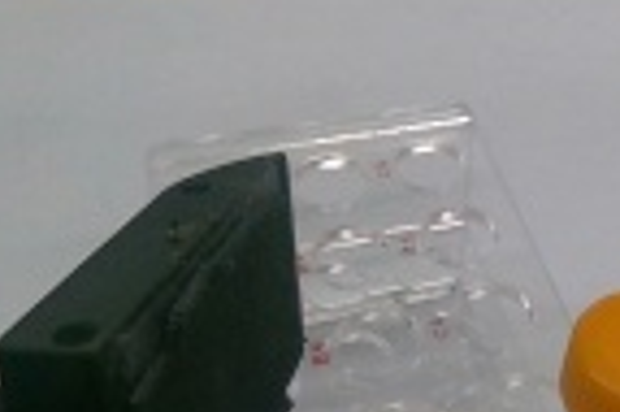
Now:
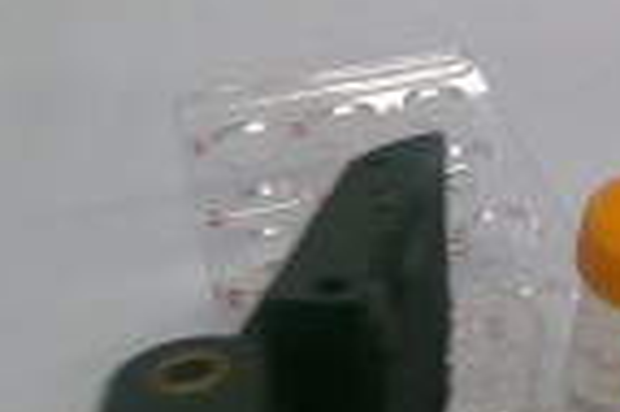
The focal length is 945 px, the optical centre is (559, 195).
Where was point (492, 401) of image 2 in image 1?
out of view
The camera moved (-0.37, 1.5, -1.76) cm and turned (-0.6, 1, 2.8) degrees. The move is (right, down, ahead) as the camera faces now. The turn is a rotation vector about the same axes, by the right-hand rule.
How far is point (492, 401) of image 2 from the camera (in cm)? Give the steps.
In image 1: out of view, so can't triangulate
Depth by eye ≈ 18.2 cm
